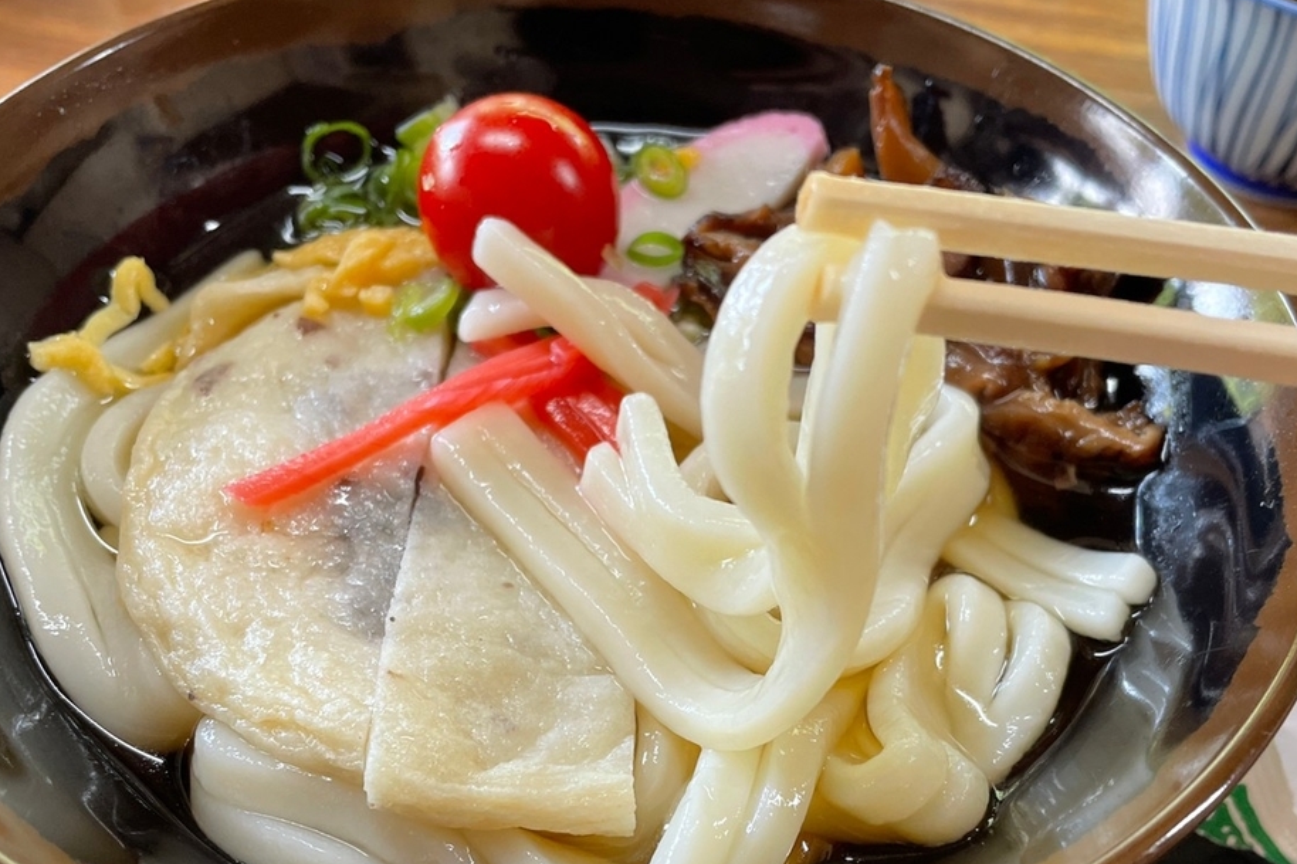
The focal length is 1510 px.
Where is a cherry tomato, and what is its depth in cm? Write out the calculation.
Pixel: (518, 182)
Edges: (422, 170), (613, 193)
Size in pixels = √((613 - 422)² + (193 - 170)²) = 192 px
Actual size ≈ 2.6 cm
Distance = focal length × actual size / size in pixels = 1510 × 2.6 / 192 = 20.4 cm
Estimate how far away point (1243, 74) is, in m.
0.228
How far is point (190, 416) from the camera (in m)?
0.190
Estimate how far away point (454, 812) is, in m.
0.158
